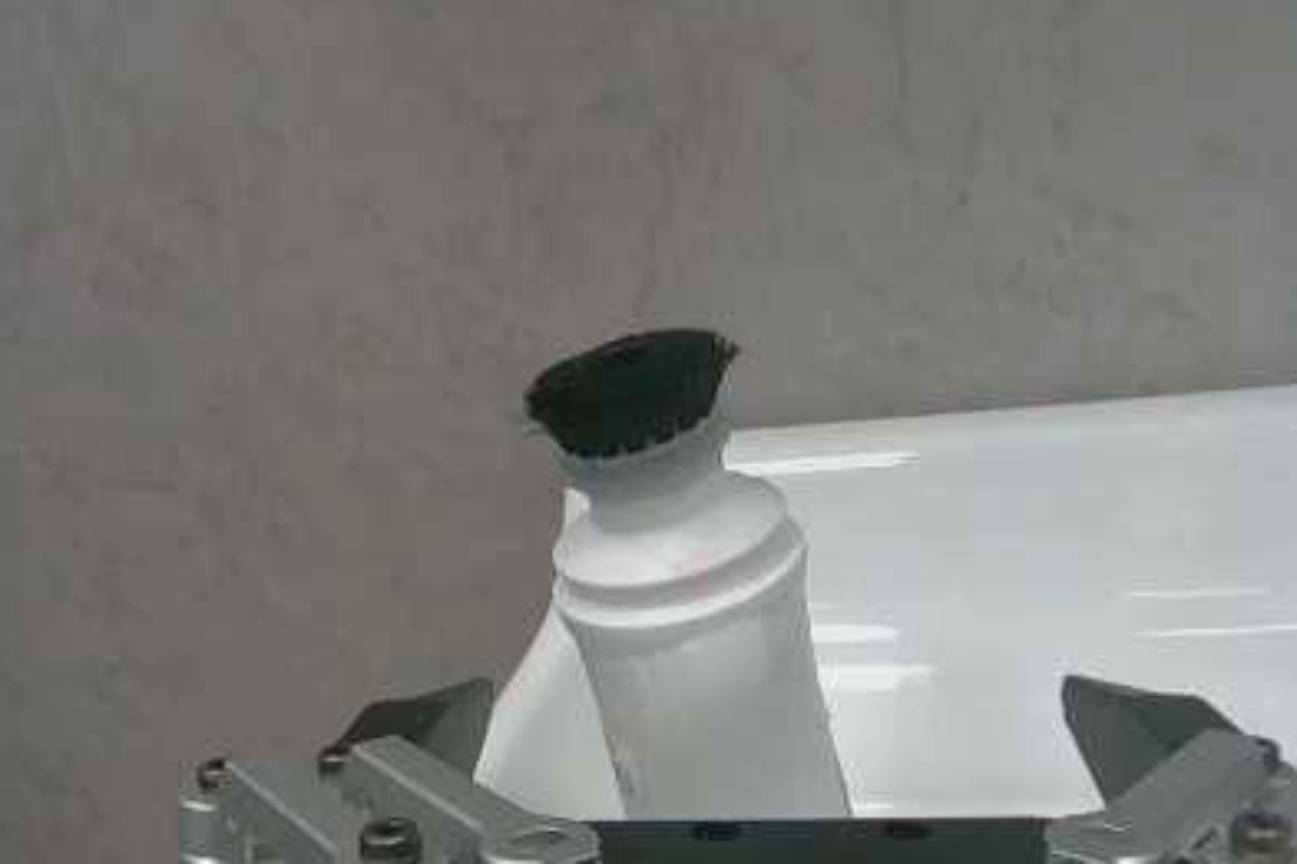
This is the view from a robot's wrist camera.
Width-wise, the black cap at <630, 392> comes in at 0.7 inches.
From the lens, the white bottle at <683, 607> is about 7.3 inches away.
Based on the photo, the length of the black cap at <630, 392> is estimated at 1.2 inches.
